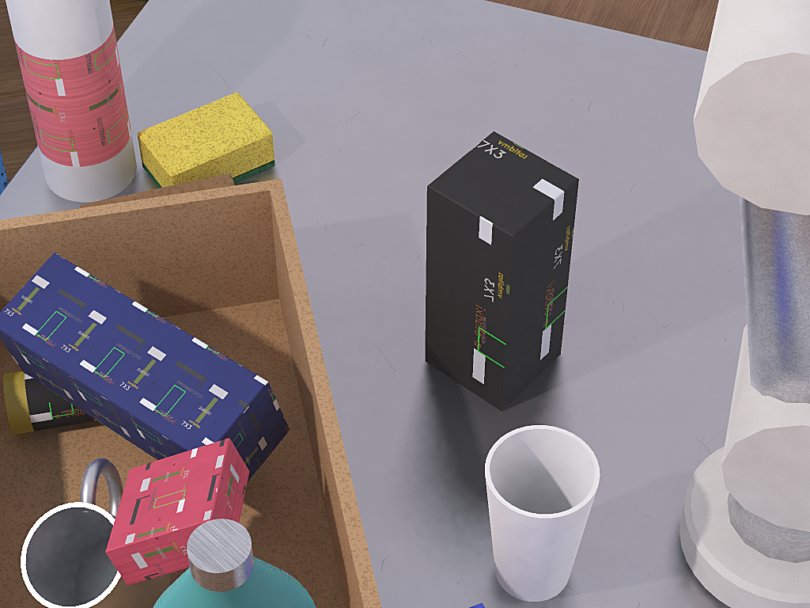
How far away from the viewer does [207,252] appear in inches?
48.86

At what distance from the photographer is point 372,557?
114.1 centimetres

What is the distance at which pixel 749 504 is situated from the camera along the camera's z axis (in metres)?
1.03

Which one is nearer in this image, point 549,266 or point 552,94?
point 549,266

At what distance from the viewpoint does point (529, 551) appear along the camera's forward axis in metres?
1.06

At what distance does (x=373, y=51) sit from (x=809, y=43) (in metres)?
0.75

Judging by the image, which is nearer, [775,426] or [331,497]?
[775,426]

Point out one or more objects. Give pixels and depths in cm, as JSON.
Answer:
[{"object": "sponge", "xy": [208, 144], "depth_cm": 136.0}]

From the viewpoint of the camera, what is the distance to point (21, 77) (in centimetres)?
247.5

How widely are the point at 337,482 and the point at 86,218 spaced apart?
296mm

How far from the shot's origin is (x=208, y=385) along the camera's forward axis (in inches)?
42.62

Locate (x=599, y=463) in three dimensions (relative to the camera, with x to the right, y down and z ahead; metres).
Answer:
(0.139, 0.114, 1.193)

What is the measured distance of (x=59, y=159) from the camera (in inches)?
52.70

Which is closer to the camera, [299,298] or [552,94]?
[299,298]

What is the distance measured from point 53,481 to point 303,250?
282 millimetres

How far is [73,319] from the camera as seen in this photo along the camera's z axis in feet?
3.69

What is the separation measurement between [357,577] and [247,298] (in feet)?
1.16

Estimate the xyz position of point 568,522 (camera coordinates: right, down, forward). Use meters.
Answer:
(0.101, 0.135, 1.037)
